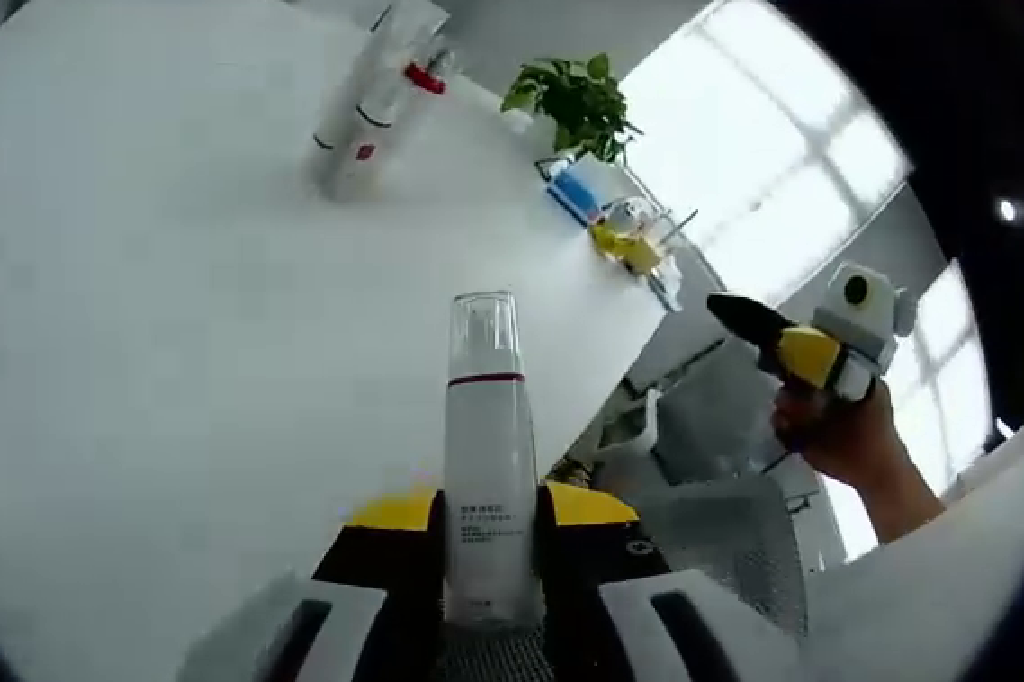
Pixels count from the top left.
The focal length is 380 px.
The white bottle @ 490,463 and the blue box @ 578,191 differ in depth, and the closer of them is the white bottle.
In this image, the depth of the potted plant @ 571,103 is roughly 929mm.
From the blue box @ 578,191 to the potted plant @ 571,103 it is 300mm.
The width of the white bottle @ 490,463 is 26mm.
